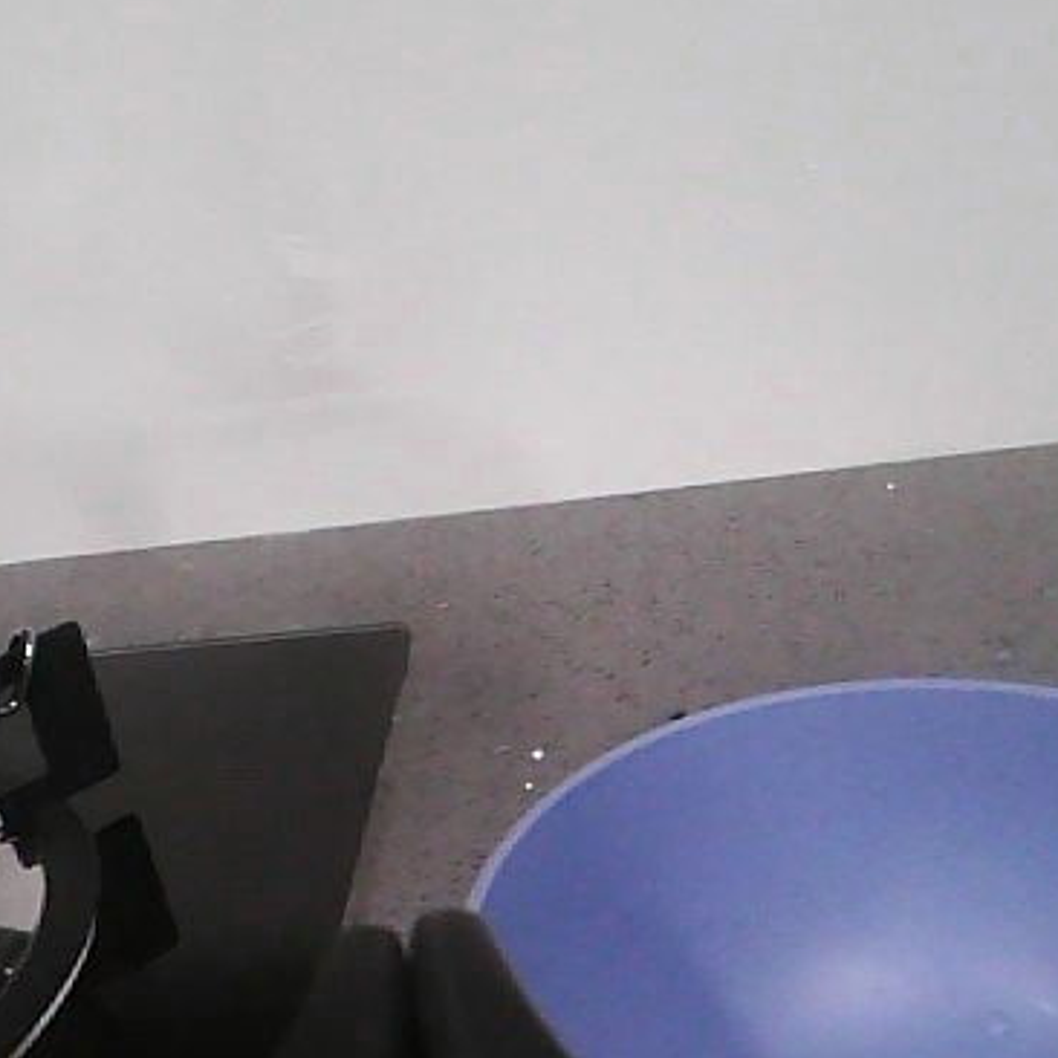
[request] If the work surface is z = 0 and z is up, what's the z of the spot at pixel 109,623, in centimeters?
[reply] 0.0 centimeters
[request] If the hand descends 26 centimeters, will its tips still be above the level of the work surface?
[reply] No
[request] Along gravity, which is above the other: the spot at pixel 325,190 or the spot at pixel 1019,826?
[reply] The spot at pixel 325,190
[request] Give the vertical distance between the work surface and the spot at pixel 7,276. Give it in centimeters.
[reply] 11.9 centimeters
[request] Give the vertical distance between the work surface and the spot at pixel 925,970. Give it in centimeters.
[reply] 1.8 centimeters
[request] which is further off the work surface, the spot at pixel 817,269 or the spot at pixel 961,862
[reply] The spot at pixel 817,269
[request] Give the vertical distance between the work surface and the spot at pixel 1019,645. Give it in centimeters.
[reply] 0.0 centimeters
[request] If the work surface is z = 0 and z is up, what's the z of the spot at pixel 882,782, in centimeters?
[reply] 5.7 centimeters
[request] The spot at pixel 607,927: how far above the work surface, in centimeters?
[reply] 5.0 centimeters
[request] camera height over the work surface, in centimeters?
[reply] 23.1 centimeters
